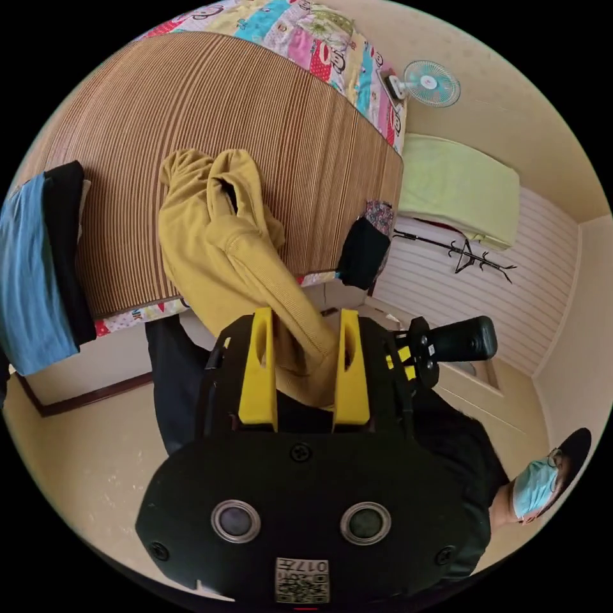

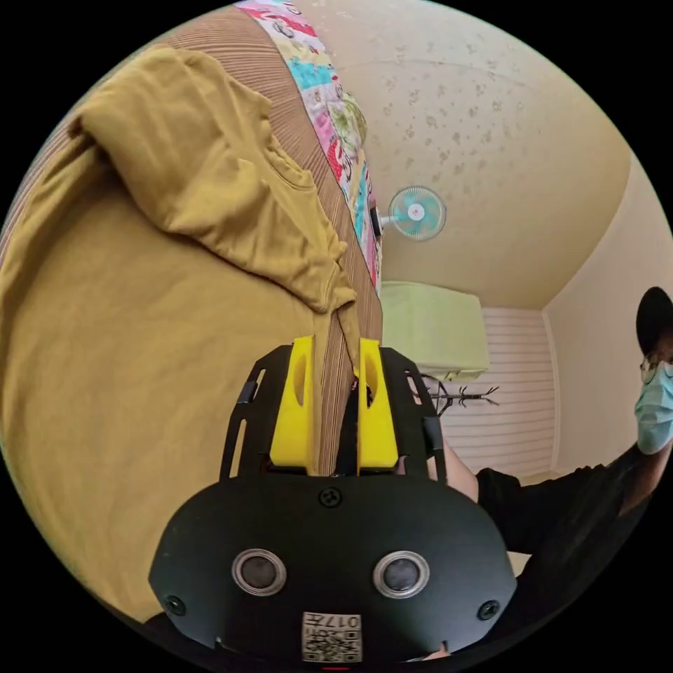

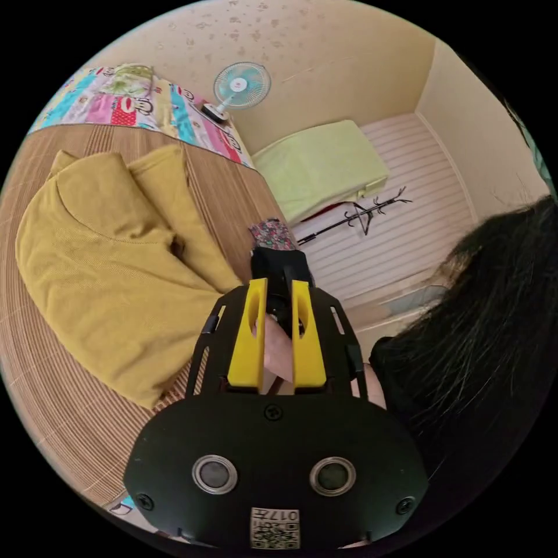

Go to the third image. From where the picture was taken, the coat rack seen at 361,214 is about 2.19 m away.
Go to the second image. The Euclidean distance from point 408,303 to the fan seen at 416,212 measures 1.37 m.
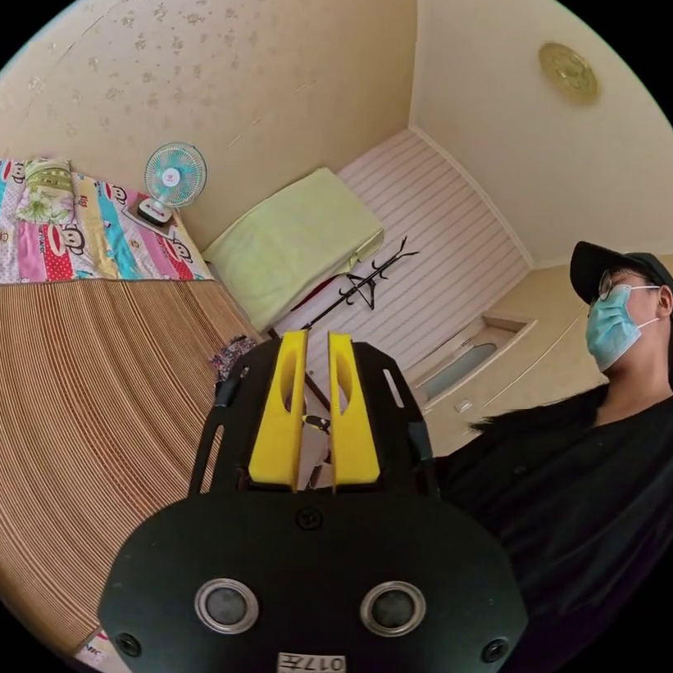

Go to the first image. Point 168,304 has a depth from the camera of 0.44 m.
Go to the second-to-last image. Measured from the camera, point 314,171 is 1.87 m away.
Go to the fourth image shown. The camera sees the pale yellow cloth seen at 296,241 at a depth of 2.39 m.
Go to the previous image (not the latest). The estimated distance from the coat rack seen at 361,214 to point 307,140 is 1.35 m.
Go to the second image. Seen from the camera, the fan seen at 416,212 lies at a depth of 1.23 m.
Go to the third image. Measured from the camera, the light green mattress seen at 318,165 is 1.83 m away.
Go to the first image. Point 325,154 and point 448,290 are 2.78 m apart.
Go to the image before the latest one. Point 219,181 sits 0.67 m from the camera.
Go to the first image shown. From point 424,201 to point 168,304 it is 2.68 m.
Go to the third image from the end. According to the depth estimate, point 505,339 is 2.49 m from the camera.
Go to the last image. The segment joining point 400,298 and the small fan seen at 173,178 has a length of 2.64 m.
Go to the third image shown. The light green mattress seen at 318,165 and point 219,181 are 1.80 m apart.
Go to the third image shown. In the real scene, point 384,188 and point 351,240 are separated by 1.03 m, point to point.
